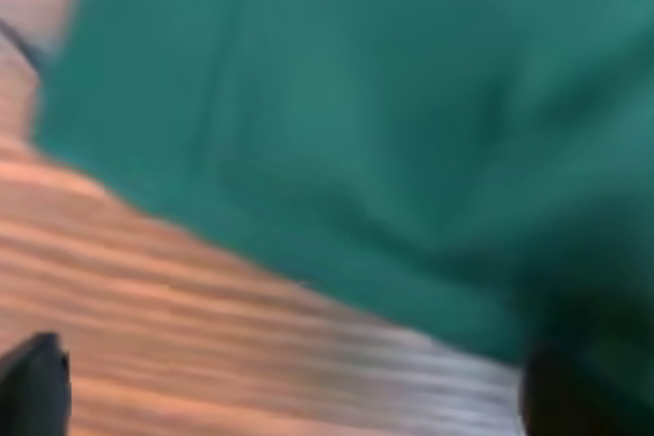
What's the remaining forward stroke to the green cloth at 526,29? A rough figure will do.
Close to 5 in.
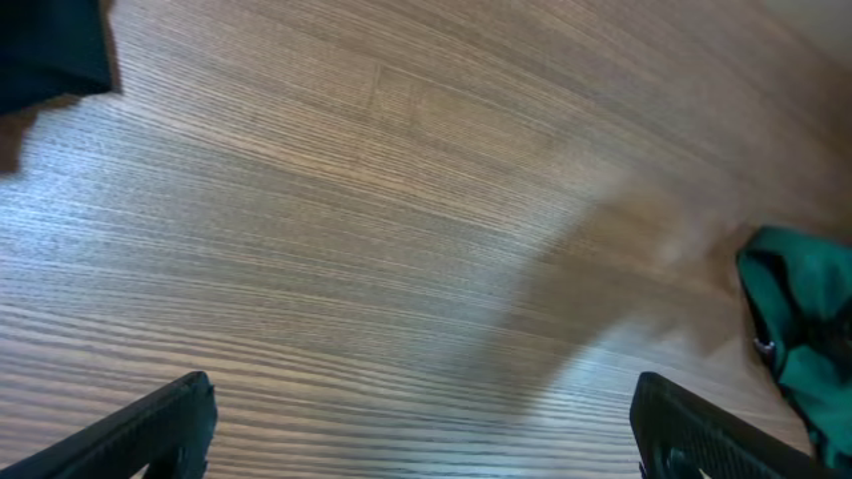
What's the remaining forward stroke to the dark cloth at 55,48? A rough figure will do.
Close to 7 in.
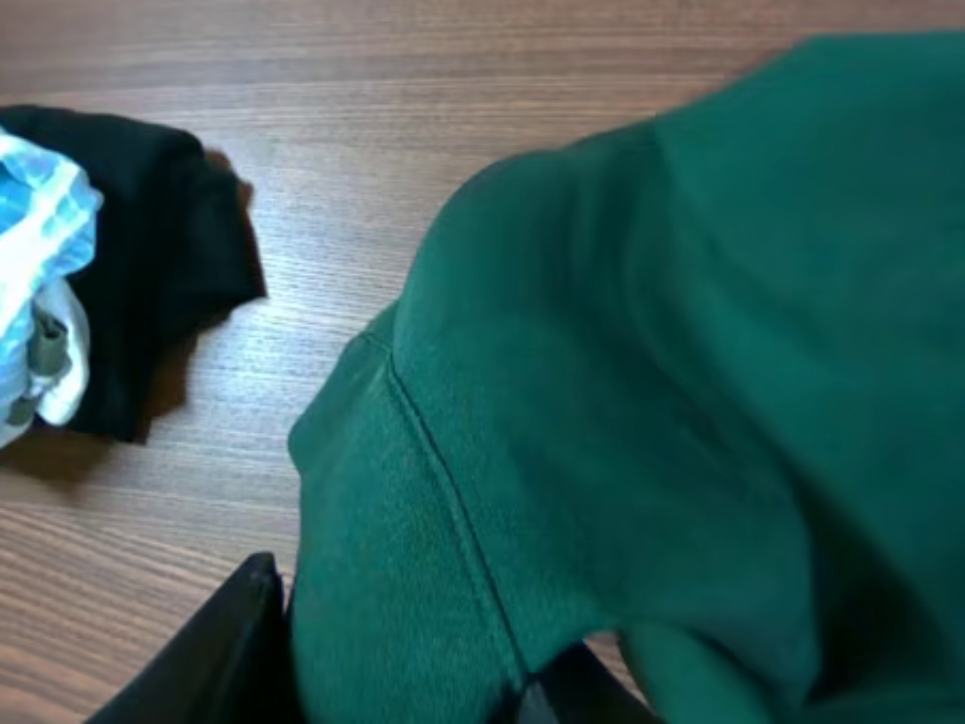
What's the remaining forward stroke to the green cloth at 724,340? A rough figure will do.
Close to 8 in.
